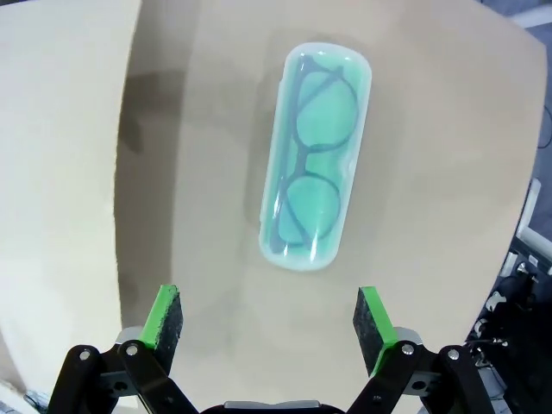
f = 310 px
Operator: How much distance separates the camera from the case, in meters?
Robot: That's 0.208m.
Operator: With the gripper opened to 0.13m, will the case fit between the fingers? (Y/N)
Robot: Y
